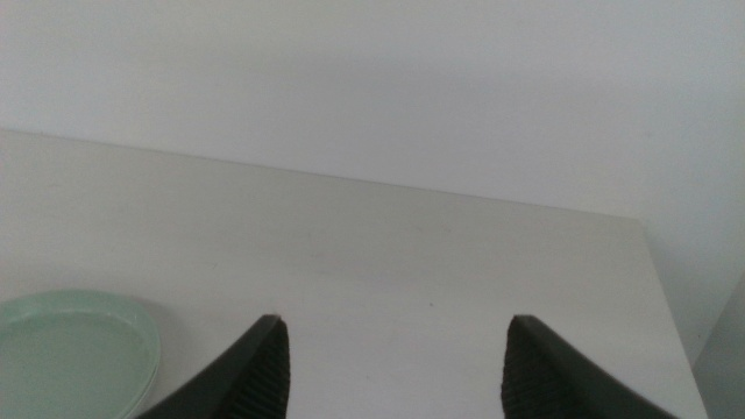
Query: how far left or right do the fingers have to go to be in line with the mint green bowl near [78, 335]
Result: Left: 25.7 centimetres
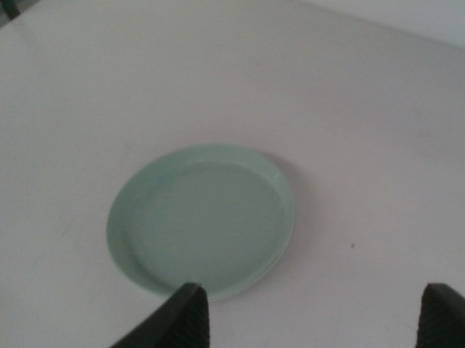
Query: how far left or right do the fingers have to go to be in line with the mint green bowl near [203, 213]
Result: Left: 9.6 centimetres
